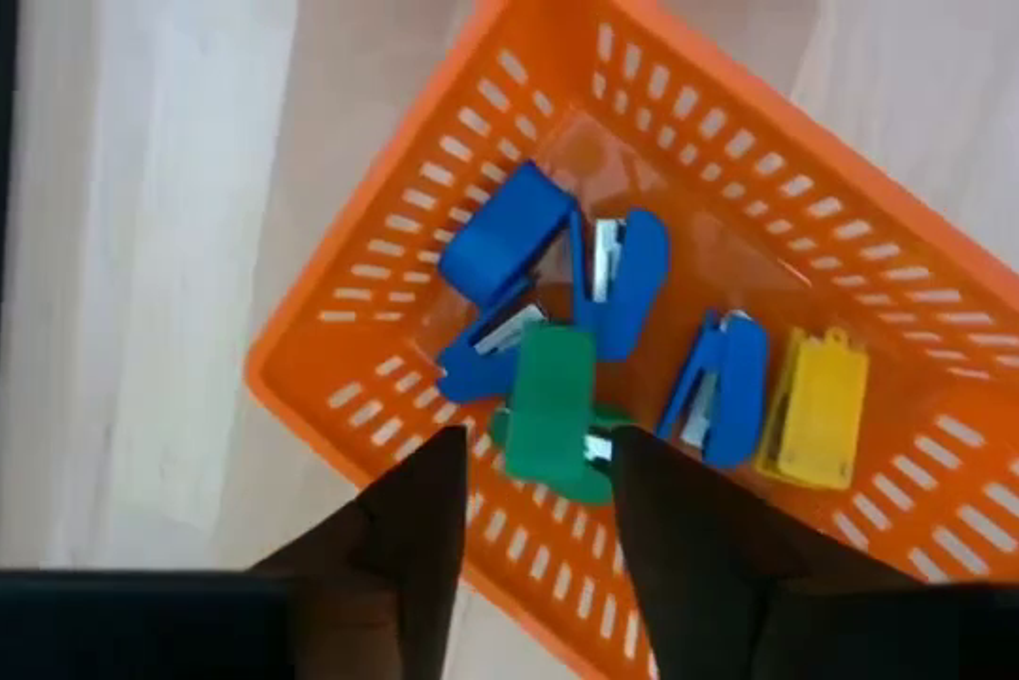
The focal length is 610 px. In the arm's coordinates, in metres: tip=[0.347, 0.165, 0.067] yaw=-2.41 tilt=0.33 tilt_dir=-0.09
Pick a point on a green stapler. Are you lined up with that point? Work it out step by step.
Green stapler: pixel (548, 408)
Going straight down, the gripper lands at: (558, 413)
Error right in the image ≈ -0.002 m
Error up in the image ≈ 0.001 m
Image right, in the arm's axes = (cos(yaw), sin(yaw)) = (cos(-2.41), sin(-2.41)) = (-0.744, -0.668)
Image up, in the arm's axes = (-sin(yaw), cos(yaw)) = (0.668, -0.744)
Move = error right * image right + error up * image up = -0.002 * (-0.744, -0.668) + 0.001 * (0.668, -0.744) = (0.002, 0.001) m
Goal = tip + move = (0.347, 0.165) + (0.002, 0.001) = (0.349, 0.166) m
Distance to move = sqrt(0.002^2 + 0.001^2) = 0.002 m
Lined up (within 0.02 m)? 0.002 < 0.02, so yes
